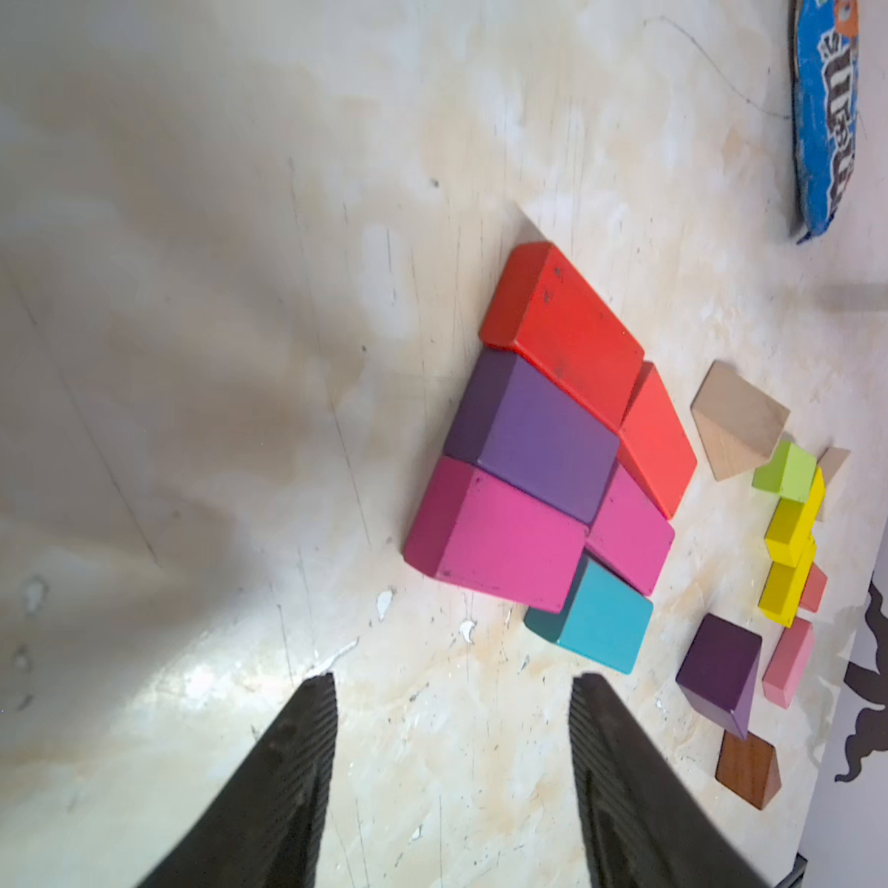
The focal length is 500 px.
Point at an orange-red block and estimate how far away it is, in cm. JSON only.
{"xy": [547, 319], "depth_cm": 13.5}
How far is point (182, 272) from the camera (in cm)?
9.1
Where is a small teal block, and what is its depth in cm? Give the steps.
Pixel: (601, 624)
Opposite edges: (572, 650), (624, 582)
Size in pixels = √((624 − 572)² + (650 − 582)²) = 86 px
Actual size ≈ 3.2 cm
Distance from the camera = focal length × actual size ÷ size in pixels = 500 × 3.2 ÷ 86 = 18.6 cm
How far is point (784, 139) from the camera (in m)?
0.25
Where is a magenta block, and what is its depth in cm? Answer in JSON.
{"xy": [488, 541], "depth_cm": 13.3}
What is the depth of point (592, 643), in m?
0.18
